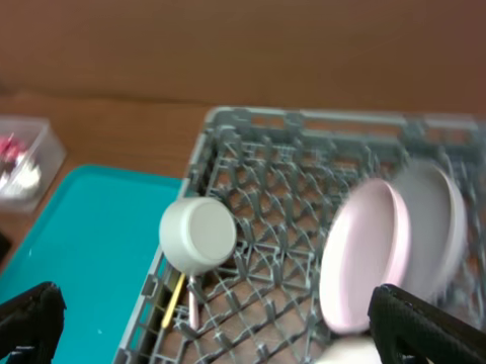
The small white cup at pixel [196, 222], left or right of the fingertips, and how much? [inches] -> left: 1.1 in
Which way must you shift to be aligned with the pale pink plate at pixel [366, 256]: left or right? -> right
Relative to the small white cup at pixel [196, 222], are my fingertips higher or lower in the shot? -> lower
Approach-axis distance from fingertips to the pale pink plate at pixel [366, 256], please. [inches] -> about 10.9 in
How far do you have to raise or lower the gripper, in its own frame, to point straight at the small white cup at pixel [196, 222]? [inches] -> down: 6.7 in
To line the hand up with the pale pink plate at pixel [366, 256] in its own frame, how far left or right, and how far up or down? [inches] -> right: 7.6 in, then down: 7.7 in
